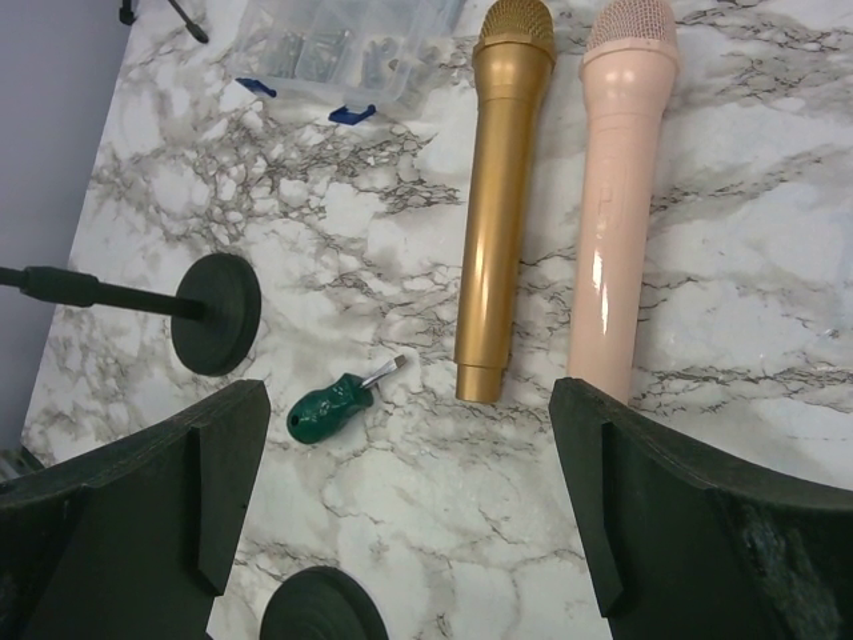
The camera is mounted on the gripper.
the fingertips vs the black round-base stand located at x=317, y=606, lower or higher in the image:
higher
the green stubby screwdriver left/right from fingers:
6.5 cm to the left
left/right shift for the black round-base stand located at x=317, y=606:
6.8 cm to the left
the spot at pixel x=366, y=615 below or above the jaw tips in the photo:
below
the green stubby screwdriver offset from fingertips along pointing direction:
9.7 cm
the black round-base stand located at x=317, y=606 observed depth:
34.3 cm
